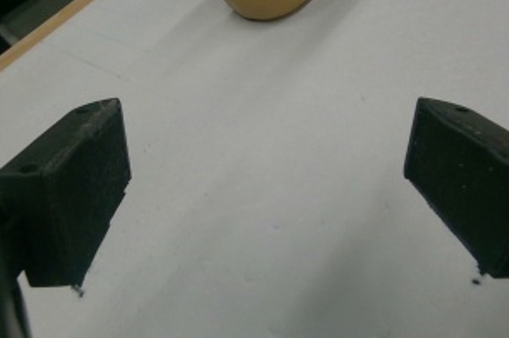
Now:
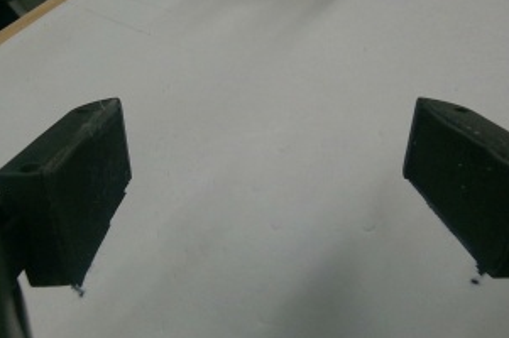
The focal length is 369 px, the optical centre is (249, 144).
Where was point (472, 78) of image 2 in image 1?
hidden
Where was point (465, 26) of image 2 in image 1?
[472, 67]
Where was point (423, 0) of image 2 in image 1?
[422, 36]
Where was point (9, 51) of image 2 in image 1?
out of view
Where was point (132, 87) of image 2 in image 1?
hidden
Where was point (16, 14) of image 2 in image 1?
[3, 39]
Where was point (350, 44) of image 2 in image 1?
[346, 91]
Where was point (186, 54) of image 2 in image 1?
[168, 104]
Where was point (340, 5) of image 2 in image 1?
[332, 43]
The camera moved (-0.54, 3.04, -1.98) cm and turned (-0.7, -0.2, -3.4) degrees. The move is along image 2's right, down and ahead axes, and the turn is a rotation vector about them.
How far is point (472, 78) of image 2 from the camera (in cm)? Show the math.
Match in image 1: hidden, so can't triangulate
Estimated depth ~ 17.1 cm
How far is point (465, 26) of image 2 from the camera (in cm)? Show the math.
Match in image 1: (472, 67)
Lens distortion: small
With the camera's turn undone = (472, 67) rotated by (0.7, 0.2, 3.4) degrees = (479, 76)
Disparity in y = 76 - 26 = 50 px
Pixels from centre = 76 - 144 = -68 px
Depth = (focal length * move down - pixels from centre * move ahead) / disparity = (369 * 3.04 - (-68) * (-1.98)) / 50 = (1121.76 - 134.64) / 50 = 987.12 / 50 = 19.7 cm
